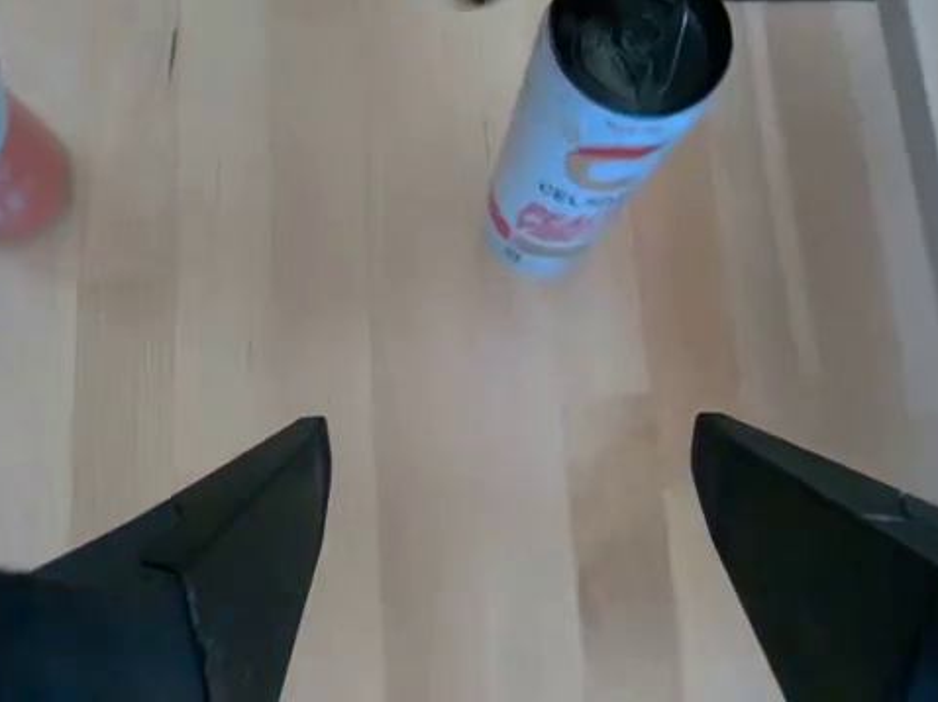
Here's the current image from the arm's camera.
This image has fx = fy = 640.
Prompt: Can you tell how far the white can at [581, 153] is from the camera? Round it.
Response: 20cm.

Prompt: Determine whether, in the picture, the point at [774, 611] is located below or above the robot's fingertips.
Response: Below.

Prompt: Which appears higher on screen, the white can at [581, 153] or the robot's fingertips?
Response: The white can at [581, 153].

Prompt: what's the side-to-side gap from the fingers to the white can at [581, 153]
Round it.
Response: Right: 3cm.

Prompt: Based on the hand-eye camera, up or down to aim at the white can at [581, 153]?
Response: Up.

